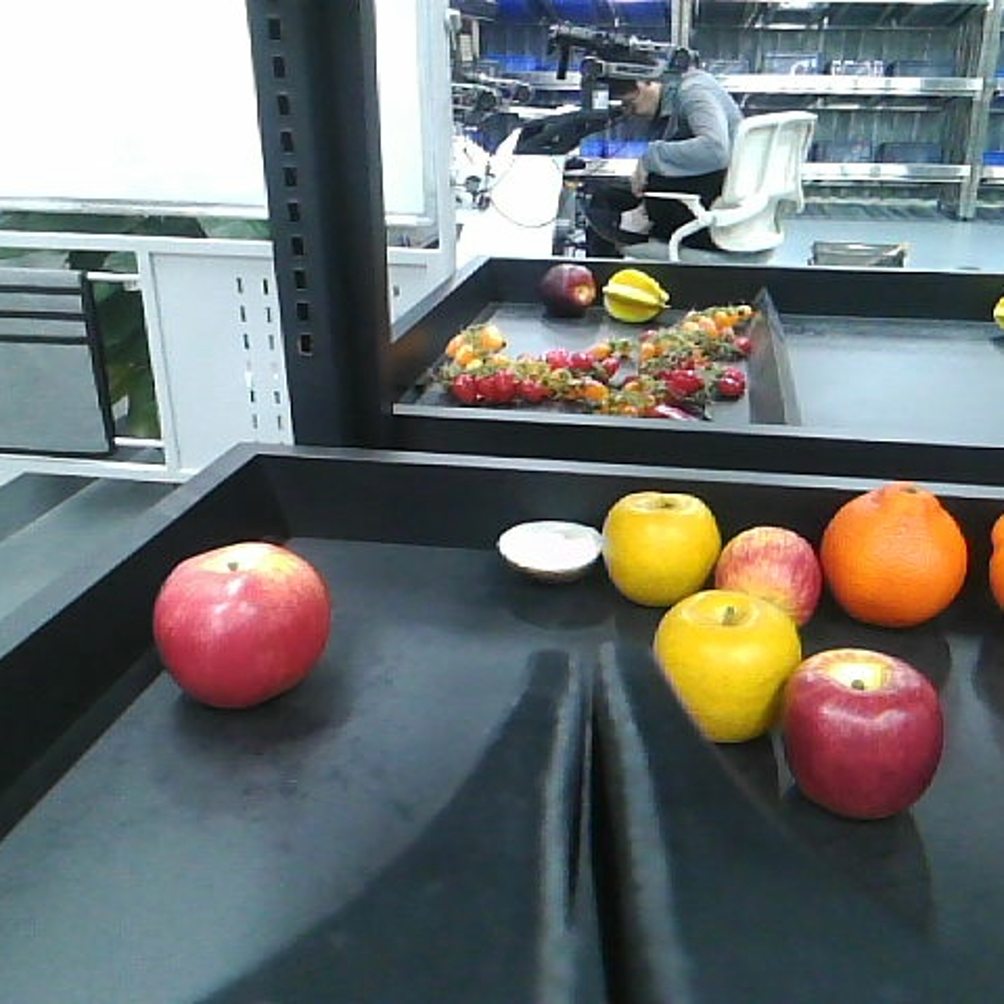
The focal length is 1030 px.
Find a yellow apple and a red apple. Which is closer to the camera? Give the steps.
Yellow apple: pixel (659, 534), depth ~ 68.8 cm
Red apple: pixel (241, 607), depth ~ 56.5 cm
Comparison: 56.5 < 68.8
Closer: red apple
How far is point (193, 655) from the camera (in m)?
0.561
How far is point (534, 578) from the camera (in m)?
0.742
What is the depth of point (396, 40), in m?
1.385
